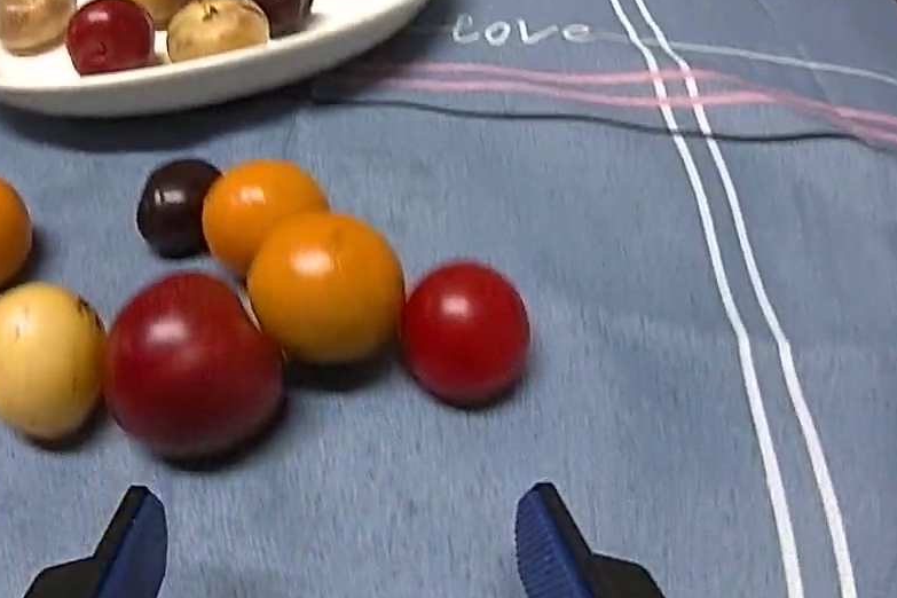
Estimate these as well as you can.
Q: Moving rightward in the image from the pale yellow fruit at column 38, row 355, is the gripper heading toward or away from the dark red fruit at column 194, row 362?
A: toward
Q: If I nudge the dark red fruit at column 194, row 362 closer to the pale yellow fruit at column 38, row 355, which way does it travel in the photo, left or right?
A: left
